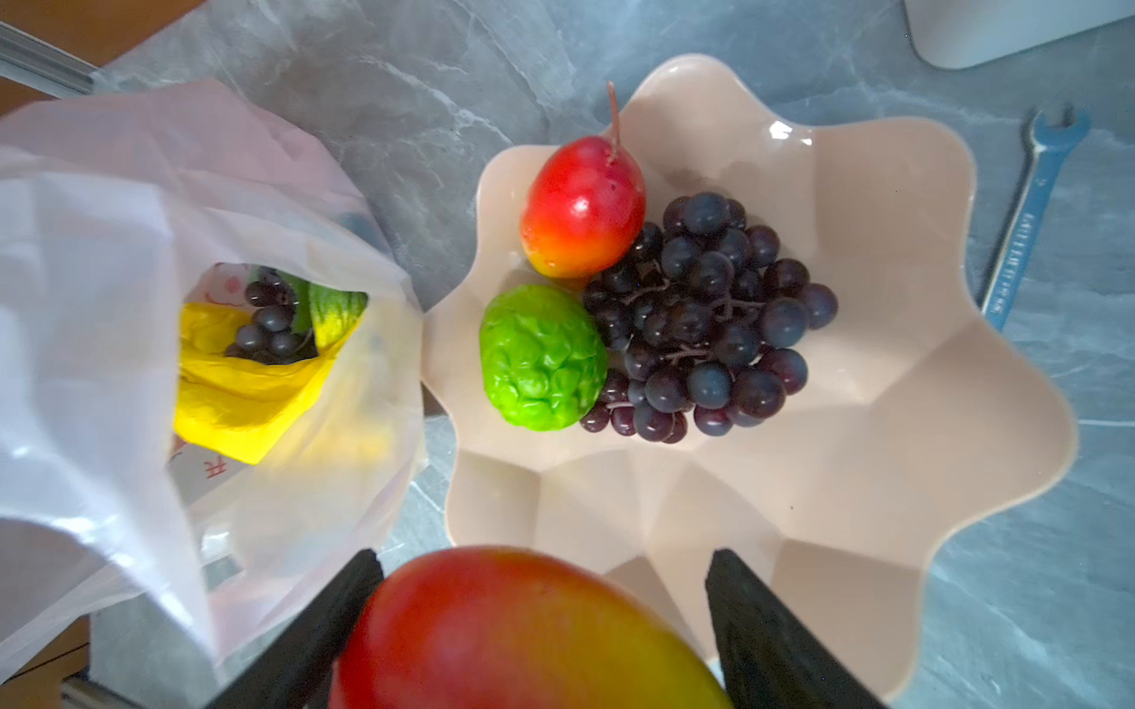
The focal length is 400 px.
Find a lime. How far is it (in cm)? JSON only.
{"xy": [544, 356], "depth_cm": 17.7}
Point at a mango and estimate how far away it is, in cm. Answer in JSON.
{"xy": [516, 633], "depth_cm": 6.7}
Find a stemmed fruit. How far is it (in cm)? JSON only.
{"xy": [584, 205], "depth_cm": 16.2}
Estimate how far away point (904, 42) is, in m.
0.195
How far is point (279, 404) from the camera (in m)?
0.241
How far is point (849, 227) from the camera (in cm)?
18.0
